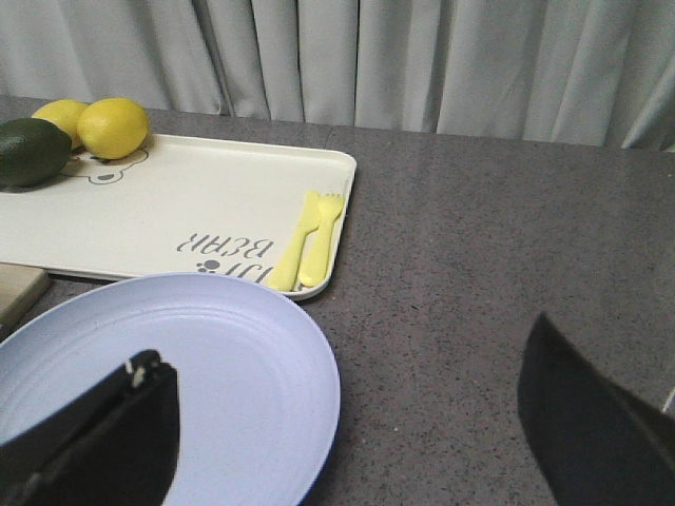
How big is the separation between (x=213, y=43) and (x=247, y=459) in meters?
0.54

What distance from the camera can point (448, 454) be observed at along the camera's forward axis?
12.34 inches

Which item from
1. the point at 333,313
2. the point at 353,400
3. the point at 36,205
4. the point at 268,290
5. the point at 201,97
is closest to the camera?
the point at 353,400

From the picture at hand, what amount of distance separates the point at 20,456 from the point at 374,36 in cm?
62.7

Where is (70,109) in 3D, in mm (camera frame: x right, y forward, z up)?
(-295, 586, 147)

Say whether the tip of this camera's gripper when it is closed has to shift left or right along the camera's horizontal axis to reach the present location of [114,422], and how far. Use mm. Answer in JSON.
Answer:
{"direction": "left", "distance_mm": 40}

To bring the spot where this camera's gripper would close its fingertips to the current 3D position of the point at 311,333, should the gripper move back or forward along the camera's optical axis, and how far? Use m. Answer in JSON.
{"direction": "forward", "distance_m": 0.236}

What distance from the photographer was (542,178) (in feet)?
1.98

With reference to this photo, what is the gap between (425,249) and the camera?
48.2 cm

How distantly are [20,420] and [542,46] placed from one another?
63.7 centimetres

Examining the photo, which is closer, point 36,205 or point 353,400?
point 353,400

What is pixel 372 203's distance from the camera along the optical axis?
0.55 m

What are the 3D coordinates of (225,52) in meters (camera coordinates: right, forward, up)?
(-0.141, 0.674, 0.244)

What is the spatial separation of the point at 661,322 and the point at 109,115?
22.11 inches

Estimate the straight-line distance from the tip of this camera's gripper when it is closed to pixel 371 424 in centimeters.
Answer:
23.0

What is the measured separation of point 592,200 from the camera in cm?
56.4

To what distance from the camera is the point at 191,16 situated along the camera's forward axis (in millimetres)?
643

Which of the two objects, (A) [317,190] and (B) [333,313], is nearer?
(B) [333,313]

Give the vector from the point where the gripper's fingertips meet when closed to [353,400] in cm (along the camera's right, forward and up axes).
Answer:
(1.0, 22.8, -7.4)

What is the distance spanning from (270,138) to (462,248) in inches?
12.07

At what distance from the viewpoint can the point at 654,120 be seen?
0.66 m

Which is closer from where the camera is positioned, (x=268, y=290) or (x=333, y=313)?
(x=268, y=290)

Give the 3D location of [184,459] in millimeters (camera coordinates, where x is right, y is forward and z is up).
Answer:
(-88, 307, -128)

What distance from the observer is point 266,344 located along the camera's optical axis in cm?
36.9

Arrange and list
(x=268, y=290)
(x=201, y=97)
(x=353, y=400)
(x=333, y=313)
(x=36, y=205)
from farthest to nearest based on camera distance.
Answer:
(x=201, y=97) → (x=36, y=205) → (x=333, y=313) → (x=268, y=290) → (x=353, y=400)

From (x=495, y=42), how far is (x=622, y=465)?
62.5 cm

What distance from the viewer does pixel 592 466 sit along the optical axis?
86 millimetres
